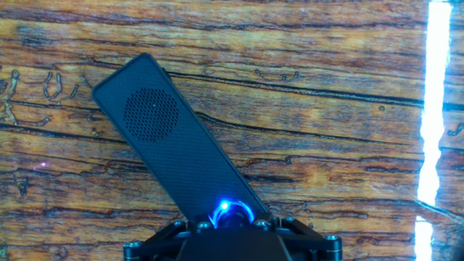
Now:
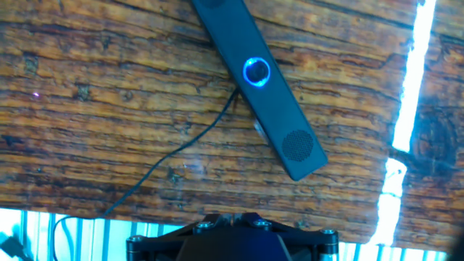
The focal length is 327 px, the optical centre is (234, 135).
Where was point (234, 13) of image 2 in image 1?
[190, 141]
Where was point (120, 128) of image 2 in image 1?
out of view
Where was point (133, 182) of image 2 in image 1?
out of view
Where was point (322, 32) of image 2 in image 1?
[330, 131]
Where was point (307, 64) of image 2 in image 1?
[313, 178]
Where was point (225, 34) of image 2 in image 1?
[180, 173]
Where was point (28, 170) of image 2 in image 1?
out of view
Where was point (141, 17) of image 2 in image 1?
[66, 146]
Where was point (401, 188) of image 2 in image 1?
out of view
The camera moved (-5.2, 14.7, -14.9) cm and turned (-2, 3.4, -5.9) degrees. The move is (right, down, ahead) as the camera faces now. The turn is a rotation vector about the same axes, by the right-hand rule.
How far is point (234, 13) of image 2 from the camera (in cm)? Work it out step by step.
Same point in image 1: (190, 141)
Lens distortion: small
With the camera's turn undone = (190, 141) rotated by (2, -3.4, 5.9) degrees = (170, 124)
Shift in y = 124 - 13 = 111 px
Pixels from centre = 124 - 135 = -11 px
Depth = (focal length * move down - pixels from centre * move ahead) / shift = (327 * 14.7 - (-11) * (-14.9)) / 111 = (4806.9 - 163.9) / 111 = 4643 / 111 = 41.8 cm
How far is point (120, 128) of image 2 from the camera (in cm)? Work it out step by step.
Same point in image 1: out of view, so can't triangulate
Depth by eye ≈ 48.3 cm
